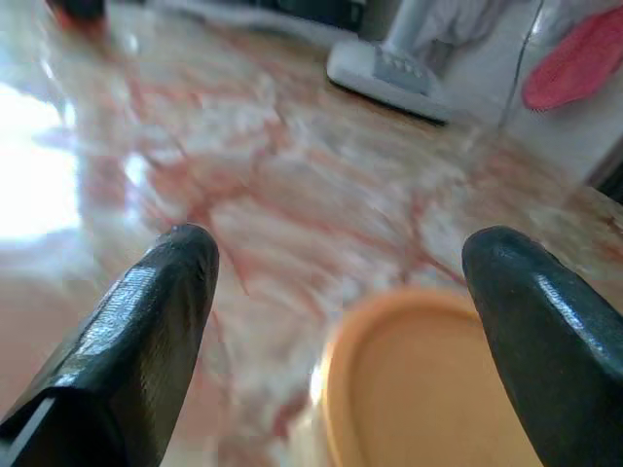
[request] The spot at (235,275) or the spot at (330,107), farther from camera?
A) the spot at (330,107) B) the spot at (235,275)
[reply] A
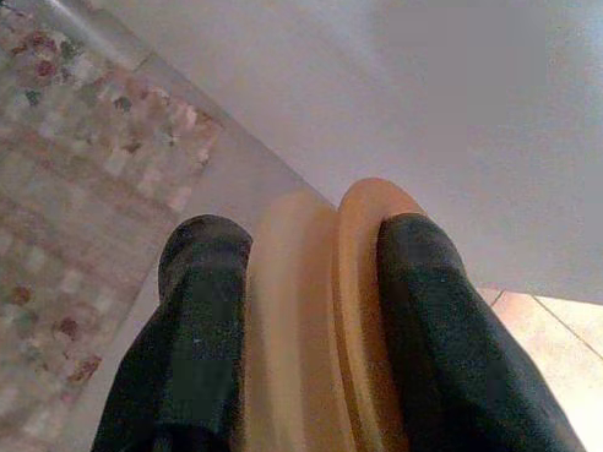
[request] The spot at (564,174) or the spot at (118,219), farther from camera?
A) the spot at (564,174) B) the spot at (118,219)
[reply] B
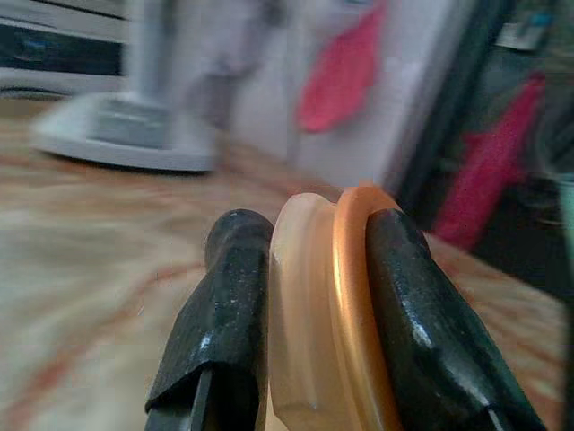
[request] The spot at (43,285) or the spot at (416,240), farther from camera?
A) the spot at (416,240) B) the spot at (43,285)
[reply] B
